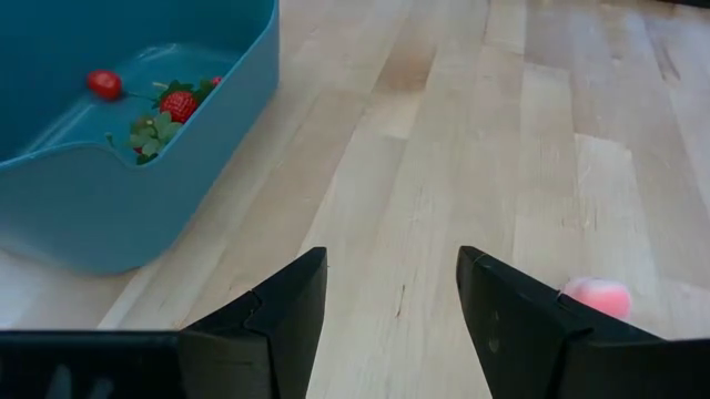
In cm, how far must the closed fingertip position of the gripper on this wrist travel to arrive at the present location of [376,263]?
13.2

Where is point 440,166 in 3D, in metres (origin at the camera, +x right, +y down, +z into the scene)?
(0.067, -0.030, 0.292)

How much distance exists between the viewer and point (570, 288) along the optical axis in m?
0.221

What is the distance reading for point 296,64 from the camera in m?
0.369

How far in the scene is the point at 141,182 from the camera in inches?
7.31

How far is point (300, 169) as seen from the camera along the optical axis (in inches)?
11.27

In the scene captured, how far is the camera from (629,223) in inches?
10.40

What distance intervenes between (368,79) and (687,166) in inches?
11.35

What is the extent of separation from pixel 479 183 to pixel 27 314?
313 millimetres

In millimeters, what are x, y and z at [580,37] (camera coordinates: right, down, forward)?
(262, -195, 417)

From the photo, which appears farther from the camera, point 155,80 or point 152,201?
point 155,80

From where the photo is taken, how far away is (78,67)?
308 millimetres

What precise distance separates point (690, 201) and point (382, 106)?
10.20 inches

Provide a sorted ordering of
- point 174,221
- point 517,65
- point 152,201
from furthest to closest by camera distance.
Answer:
point 517,65
point 174,221
point 152,201

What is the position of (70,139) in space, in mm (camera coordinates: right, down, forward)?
(-238, -53, 293)

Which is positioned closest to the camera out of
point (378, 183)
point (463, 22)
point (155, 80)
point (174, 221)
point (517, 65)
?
point (174, 221)

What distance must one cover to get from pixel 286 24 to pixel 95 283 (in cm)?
33.1

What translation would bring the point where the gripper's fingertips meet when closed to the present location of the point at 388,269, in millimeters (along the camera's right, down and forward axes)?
(10, 25, 128)

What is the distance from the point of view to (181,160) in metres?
0.211

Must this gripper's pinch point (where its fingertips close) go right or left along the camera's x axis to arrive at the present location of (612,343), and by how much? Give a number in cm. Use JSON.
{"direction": "right", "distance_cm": 2.9}

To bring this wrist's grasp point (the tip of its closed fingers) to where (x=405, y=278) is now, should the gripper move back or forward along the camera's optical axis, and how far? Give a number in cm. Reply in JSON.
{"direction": "forward", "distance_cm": 12.4}

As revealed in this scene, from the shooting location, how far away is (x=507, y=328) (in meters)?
0.073

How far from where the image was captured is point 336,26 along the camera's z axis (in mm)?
416

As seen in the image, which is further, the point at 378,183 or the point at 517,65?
the point at 517,65

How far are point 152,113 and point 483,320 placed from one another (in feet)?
1.091

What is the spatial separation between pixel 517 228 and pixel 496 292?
0.200 meters

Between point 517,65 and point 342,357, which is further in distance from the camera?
point 517,65
